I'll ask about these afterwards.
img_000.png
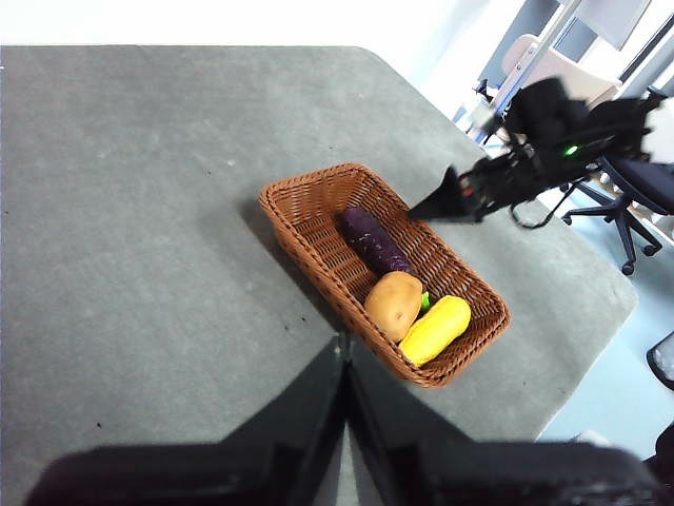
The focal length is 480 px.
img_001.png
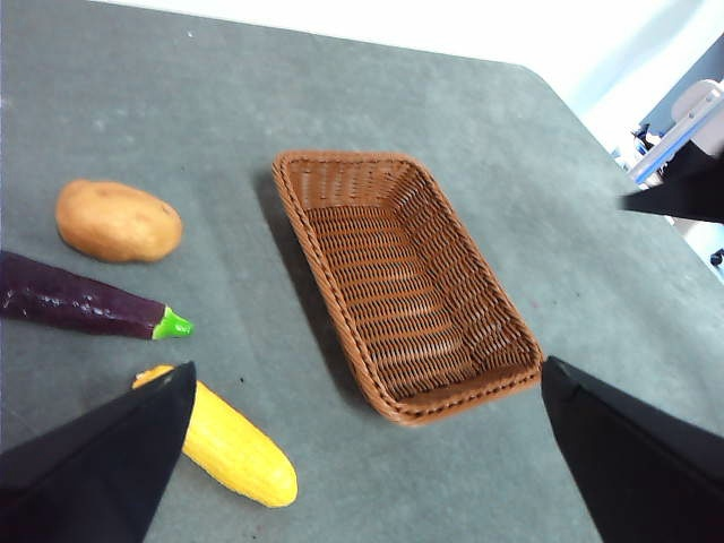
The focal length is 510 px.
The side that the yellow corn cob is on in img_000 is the right.
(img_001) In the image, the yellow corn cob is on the left.
